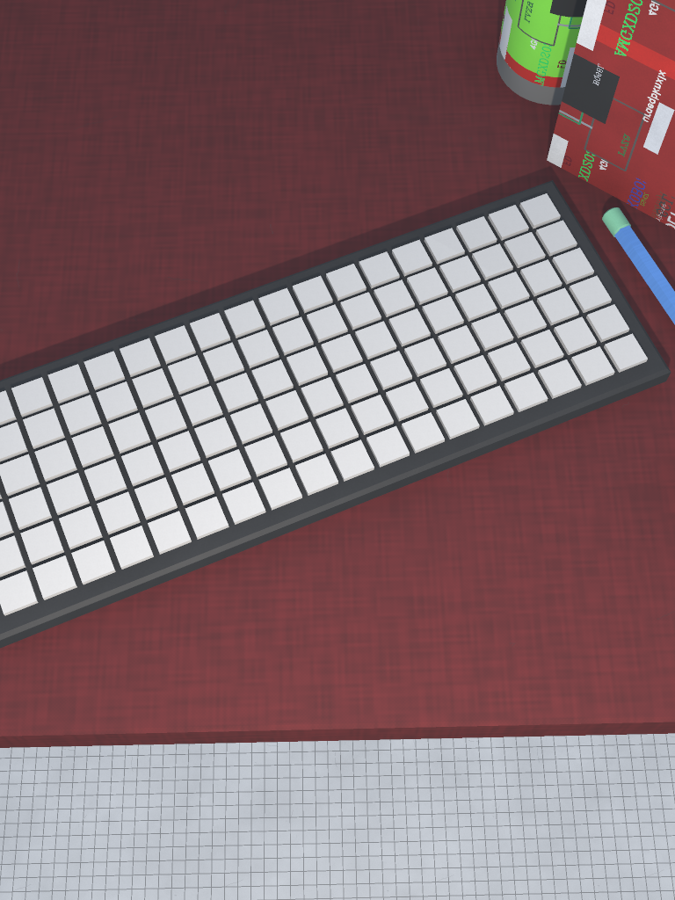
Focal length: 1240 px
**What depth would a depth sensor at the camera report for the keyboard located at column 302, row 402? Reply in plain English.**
Approximately 61.9cm.

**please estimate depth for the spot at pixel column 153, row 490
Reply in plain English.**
Looks like 59.5cm.

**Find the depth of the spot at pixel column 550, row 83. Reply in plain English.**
Estimated at 70.0cm.

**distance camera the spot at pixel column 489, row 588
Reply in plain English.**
Roughly 59.4cm.

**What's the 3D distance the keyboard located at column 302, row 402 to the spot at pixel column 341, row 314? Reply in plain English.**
It comes to 5.5cm.

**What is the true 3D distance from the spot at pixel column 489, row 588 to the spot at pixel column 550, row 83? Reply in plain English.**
They're about 29.8cm apart.

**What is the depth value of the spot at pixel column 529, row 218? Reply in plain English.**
The spot at pixel column 529, row 218 sits about 66.3cm away.

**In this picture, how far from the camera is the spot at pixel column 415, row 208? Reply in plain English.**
That's 68.5cm.

